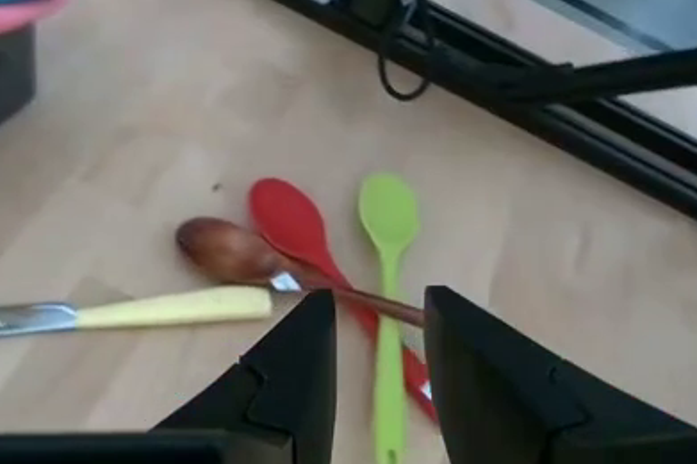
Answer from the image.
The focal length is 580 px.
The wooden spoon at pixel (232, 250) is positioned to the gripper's left.
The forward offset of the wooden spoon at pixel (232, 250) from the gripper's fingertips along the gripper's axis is 0.224 m.
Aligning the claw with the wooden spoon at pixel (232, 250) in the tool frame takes 0.065 m left and 0.090 m down.
